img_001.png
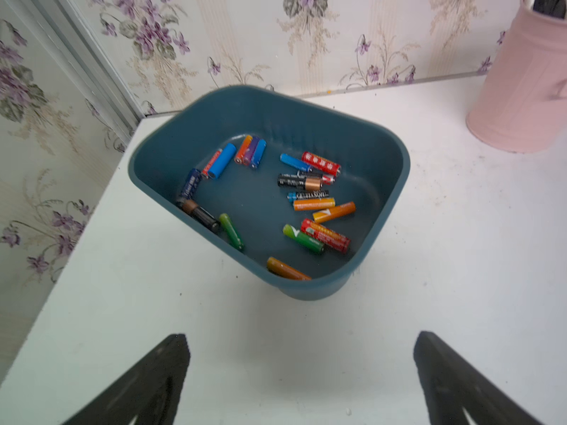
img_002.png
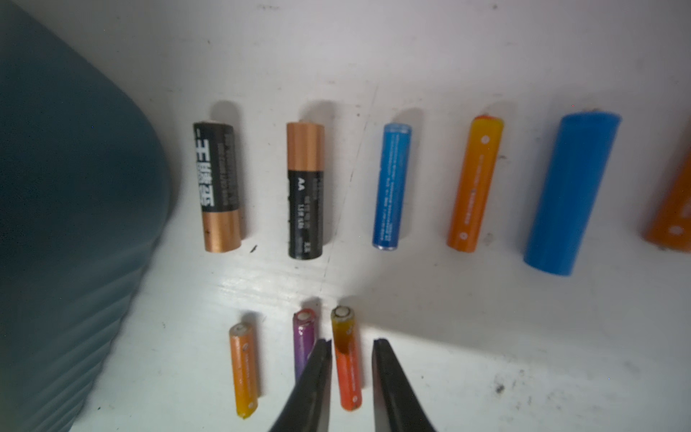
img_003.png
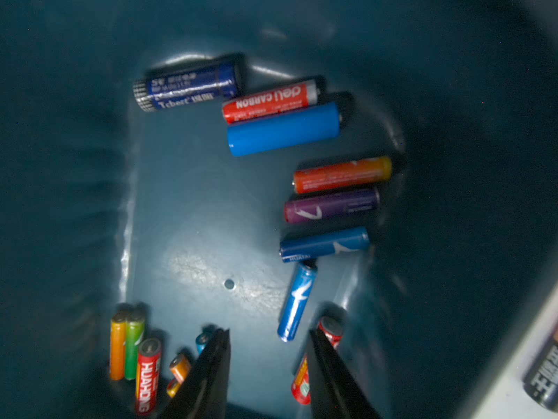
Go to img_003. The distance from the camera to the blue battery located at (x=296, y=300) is 13cm.
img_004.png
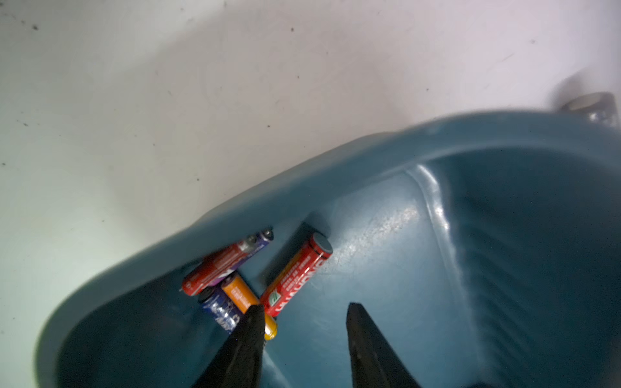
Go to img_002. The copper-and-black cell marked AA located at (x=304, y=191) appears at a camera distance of 9cm.
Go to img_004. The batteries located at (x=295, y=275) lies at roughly 11cm from the camera.
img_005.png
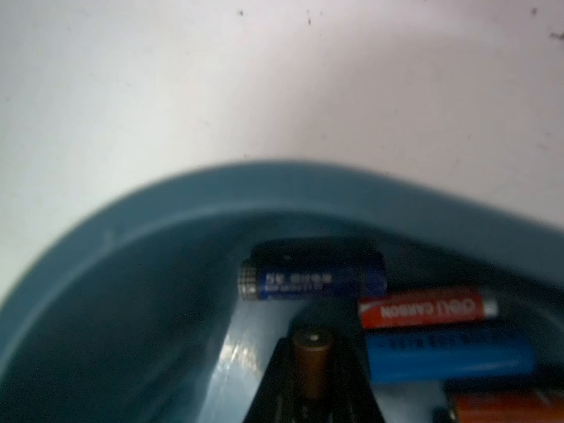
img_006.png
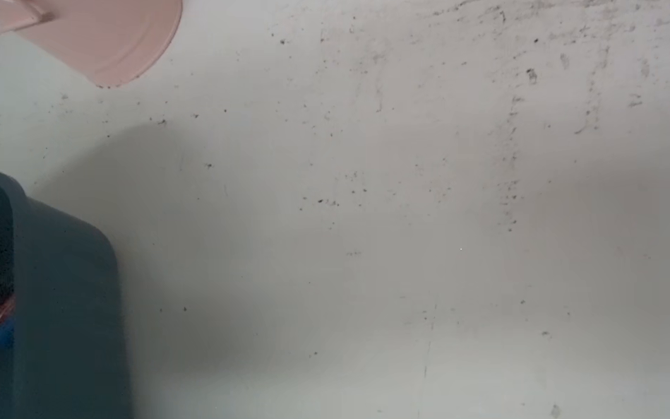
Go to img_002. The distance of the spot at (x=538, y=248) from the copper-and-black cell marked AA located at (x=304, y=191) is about 8cm.
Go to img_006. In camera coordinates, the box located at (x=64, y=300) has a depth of 26cm.
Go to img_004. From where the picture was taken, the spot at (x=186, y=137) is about 10cm away.
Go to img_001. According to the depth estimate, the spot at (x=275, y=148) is 31cm from the camera.
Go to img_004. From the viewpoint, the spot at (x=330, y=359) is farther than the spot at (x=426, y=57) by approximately 6cm.
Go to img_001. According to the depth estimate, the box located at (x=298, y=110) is 26cm from the camera.
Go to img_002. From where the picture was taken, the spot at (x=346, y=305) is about 11cm away.
